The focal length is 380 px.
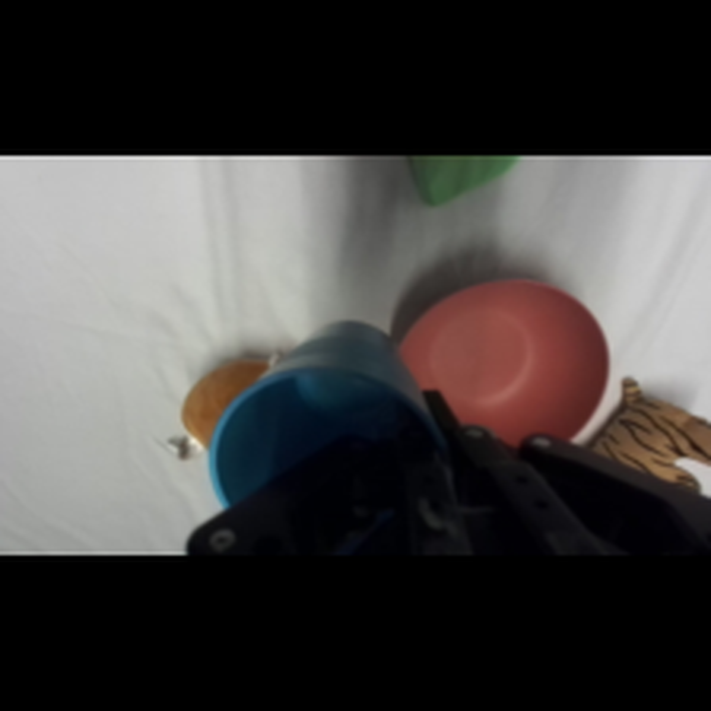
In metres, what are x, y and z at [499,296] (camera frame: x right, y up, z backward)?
(0.121, 0.054, -0.325)

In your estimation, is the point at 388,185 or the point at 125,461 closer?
the point at 388,185

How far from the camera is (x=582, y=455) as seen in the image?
0.11 m

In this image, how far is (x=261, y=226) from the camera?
338mm

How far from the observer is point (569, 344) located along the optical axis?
12.98 inches

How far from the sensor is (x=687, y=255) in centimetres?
33.0

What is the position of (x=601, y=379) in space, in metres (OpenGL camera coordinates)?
(0.201, -0.016, -0.316)

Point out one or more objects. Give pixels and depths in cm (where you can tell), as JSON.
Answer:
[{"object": "pink bowl", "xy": [509, 357], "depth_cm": 36.5}, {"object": "blue cup", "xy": [309, 420]}]

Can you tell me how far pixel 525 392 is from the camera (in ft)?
1.22

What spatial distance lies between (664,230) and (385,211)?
0.24 meters

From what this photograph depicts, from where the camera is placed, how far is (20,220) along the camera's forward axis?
346 mm

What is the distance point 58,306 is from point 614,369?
542 millimetres

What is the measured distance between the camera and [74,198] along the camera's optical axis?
1.105 feet

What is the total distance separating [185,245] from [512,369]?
12.82 inches

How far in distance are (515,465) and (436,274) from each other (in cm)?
27.1

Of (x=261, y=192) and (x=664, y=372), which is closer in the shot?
(x=261, y=192)

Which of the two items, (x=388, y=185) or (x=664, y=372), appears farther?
(x=664, y=372)

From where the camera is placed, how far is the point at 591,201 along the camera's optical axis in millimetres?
318
